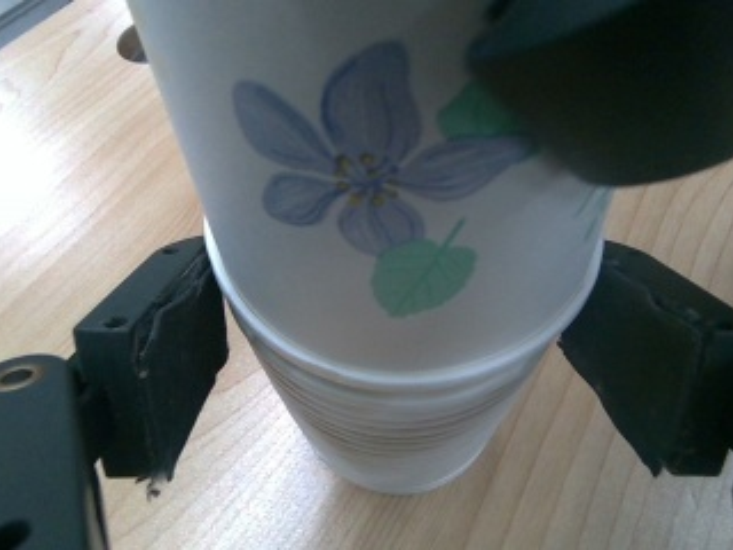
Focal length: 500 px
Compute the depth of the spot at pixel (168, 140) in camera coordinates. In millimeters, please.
260 mm
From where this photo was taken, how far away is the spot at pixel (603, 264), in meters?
0.09 m
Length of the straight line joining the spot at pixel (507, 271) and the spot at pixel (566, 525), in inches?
5 in
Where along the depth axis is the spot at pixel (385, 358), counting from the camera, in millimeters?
71 mm
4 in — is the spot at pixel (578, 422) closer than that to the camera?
no
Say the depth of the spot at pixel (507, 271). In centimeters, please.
6 cm
